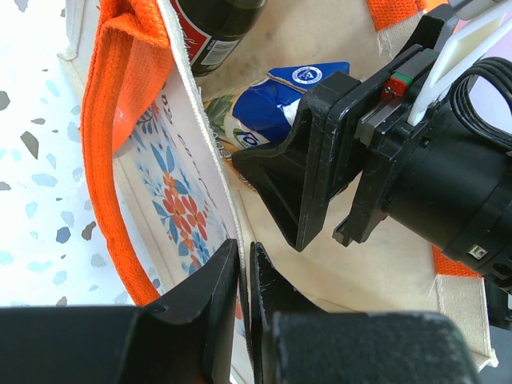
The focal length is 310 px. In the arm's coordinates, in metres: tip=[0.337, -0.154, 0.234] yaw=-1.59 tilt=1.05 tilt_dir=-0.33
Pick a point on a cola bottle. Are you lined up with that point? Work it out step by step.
Cola bottle: pixel (214, 24)
Going straight down, the gripper lands at: (154, 238)
Error right in the picture ≈ -0.003 m
Error up in the picture ≈ 0.142 m
Picture right, in the arm's axes = (cos(yaw), sin(yaw)) = (cos(-1.59), sin(-1.59)) = (-0.019, -1.000)
Picture up, in the arm's axes = (-sin(yaw), cos(yaw)) = (1.000, -0.019)
Move = error right × picture right + error up × picture up = -0.003 × (-0.019, -1.000) + 0.142 × (1.000, -0.019) = (0.142, 0.000) m
Target = tip + move = (0.337, -0.154) + (0.142, 0.000) = (0.479, -0.154) m
Length of the move = √(0.142² + 0.000²) = 0.142 m
Lined up (within 0.02 m)? 0.142 ≥ 0.02, so no
